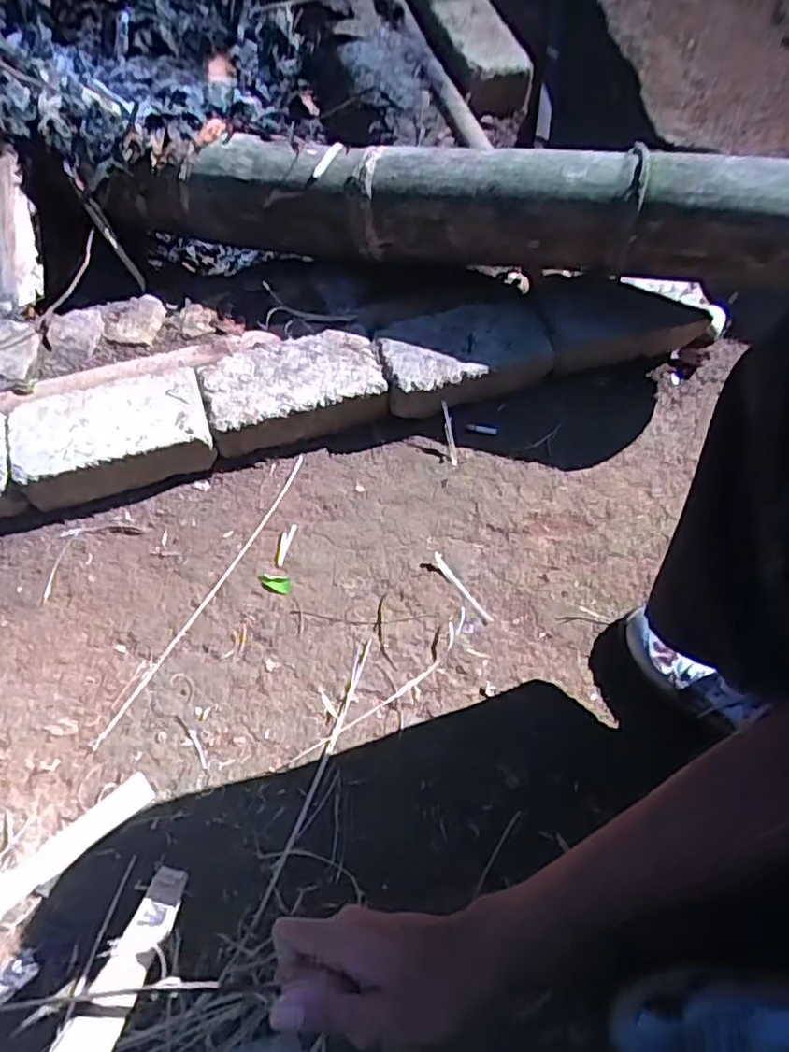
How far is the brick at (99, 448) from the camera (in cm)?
75.5
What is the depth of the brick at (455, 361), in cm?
81.0
